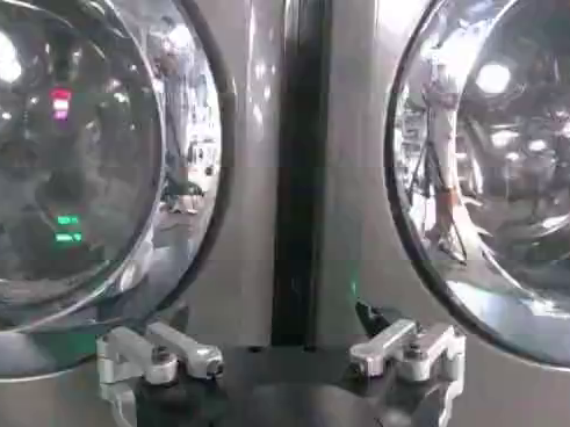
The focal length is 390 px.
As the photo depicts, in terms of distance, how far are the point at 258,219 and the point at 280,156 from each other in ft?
0.306

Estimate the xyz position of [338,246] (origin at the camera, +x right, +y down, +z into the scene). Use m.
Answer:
(0.076, 0.048, 0.562)

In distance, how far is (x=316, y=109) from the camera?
52.6 cm

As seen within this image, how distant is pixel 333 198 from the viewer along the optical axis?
54.8 cm

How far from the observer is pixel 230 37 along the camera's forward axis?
0.476 metres

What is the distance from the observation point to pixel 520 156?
24.19 inches

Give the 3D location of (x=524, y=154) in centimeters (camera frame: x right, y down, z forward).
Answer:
(36.6, -9.0, 61.5)

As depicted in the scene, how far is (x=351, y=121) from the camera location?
524 mm

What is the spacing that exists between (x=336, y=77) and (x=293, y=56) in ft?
0.205

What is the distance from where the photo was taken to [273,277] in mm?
563

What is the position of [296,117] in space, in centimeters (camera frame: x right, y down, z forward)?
(1.5, -13.0, 52.8)

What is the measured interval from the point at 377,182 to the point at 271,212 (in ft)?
0.513

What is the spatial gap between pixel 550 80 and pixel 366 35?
305 mm

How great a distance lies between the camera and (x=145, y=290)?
500 millimetres

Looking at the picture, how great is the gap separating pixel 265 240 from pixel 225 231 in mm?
59

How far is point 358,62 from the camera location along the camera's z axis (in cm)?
50.7

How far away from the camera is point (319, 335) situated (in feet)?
1.894

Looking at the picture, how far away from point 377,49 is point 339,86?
69 millimetres
